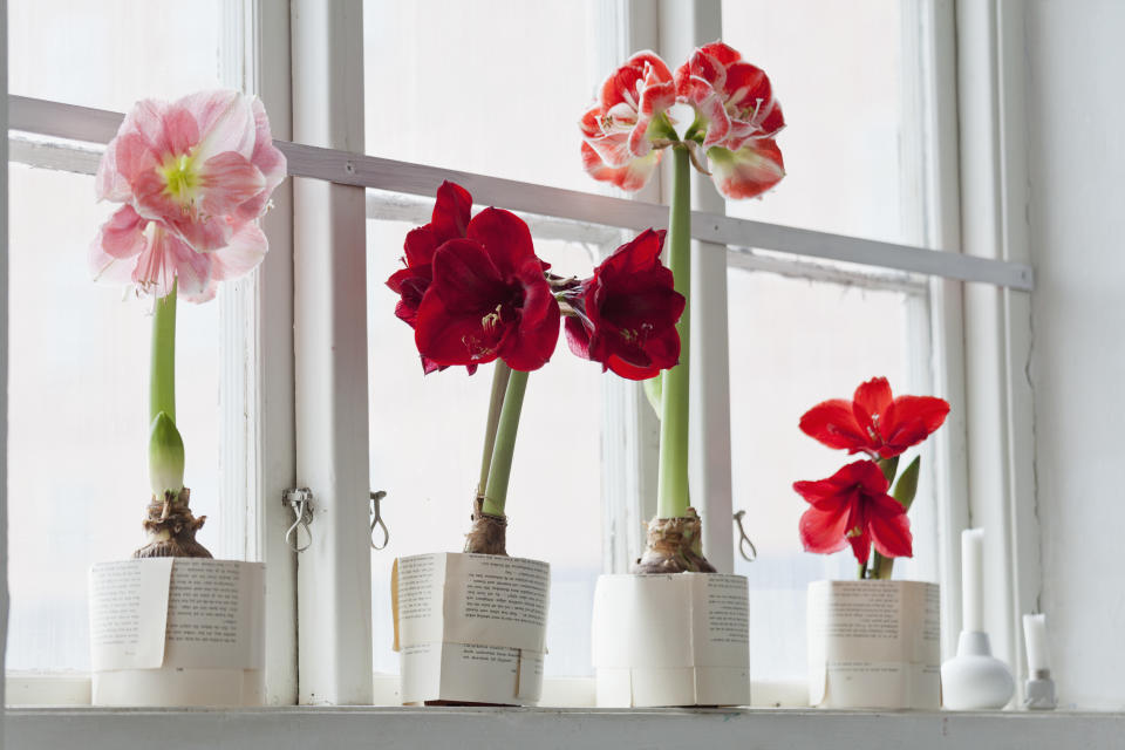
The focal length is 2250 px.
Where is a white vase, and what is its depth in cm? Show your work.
Pixel: (178, 633)
Opposite edges: (91, 631), (263, 633)
Size in pixels = √((263 - 91)² + (633 - 631)²) = 172 px
Physical size ≈ 13.3 cm
Distance = focal length · physical size / size in pixels = 2250 · 13.3 / 172 = 174.0 cm
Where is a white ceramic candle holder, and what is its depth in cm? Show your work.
Pixel: (975, 676)
Opposite edges: (967, 631), (981, 708)
Size in pixels = √((981 - 967)² + (708 - 631)²) = 78 px
Physical size ≈ 7.6 cm
Distance = focal length · physical size / size in pixels = 2250 · 7.6 / 78 = 219.2 cm
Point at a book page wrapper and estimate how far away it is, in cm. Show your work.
Pixel: (470, 627)
Opposite edges: (391, 584), (541, 666)
Size in pixels = √((541 - 391)² + (666 - 584)²) = 171 px
Physical size ≈ 14.1 cm
Distance = focal length · physical size / size in pixels = 2250 · 14.1 / 171 = 185.5 cm
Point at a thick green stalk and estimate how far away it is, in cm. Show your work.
Pixel: (681, 370)
Opposite edges: (670, 515), (684, 149)
Size in pixels = √((684 - 670)² + (515 - 149)²) = 366 px
Physical size ≈ 32.4 cm
Distance = focal length · physical size / size in pixels = 2250 · 32.4 / 366 = 199.2 cm
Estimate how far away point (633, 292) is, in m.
1.83
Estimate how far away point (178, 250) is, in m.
1.79
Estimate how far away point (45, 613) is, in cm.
187.7
